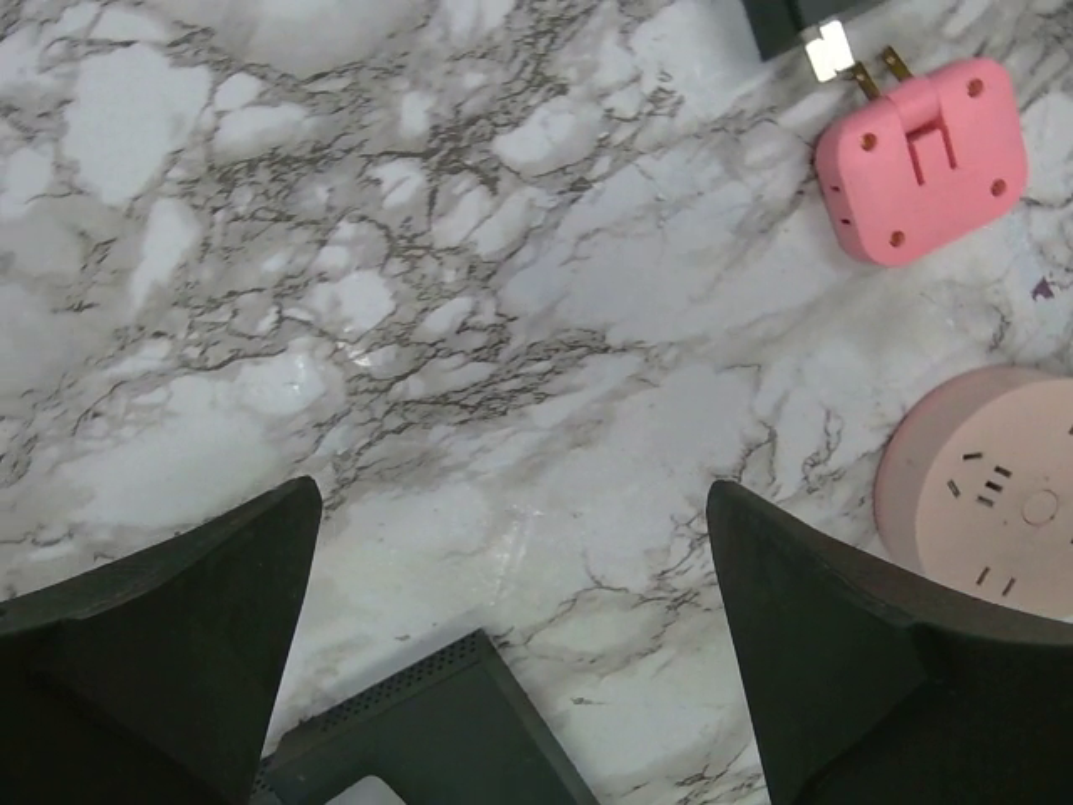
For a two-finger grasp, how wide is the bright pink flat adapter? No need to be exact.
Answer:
About 3 in.
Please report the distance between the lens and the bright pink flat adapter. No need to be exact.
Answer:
Approximately 9 in.
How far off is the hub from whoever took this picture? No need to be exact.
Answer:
About 10 in.
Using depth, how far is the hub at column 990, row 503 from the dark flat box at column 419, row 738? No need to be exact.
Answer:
They're about 9 in apart.
